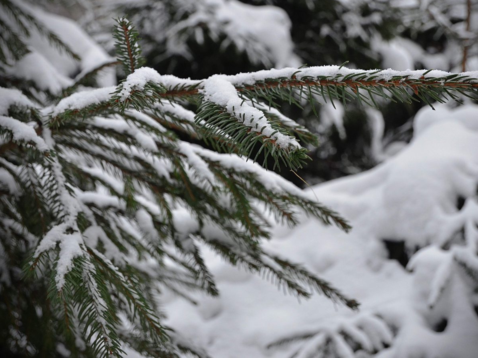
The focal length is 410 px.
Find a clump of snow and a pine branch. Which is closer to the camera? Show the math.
Clump of snow: at (242, 110), depth ≈ 27.5 cm
Pine branch: at (127, 45), depth ≈ 34.9 cm
Comparison: 27.5 < 34.9
Answer: clump of snow
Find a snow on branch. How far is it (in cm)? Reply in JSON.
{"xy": [293, 87], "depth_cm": 30.5}
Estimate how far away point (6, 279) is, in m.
0.495
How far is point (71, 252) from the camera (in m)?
0.319
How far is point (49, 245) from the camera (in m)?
0.329
